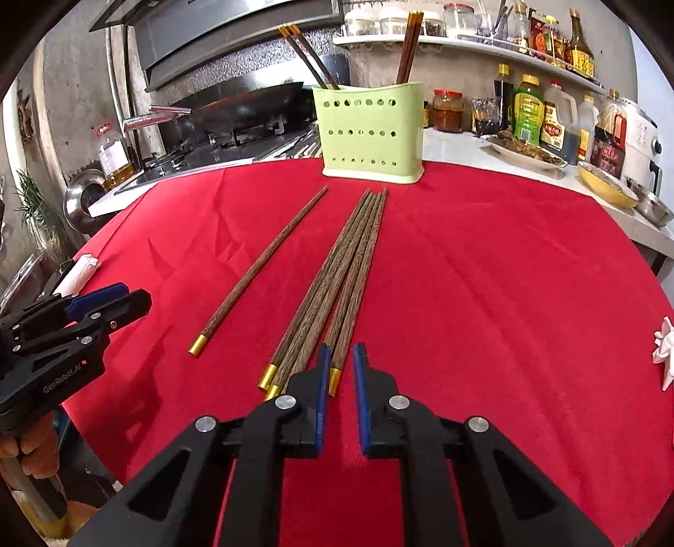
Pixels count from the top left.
[INFO] depth to point column 308, row 117: 74 cm
[INFO] point column 294, row 506 depth from viewpoint: 9 cm
[INFO] depth of point column 138, row 183: 62 cm
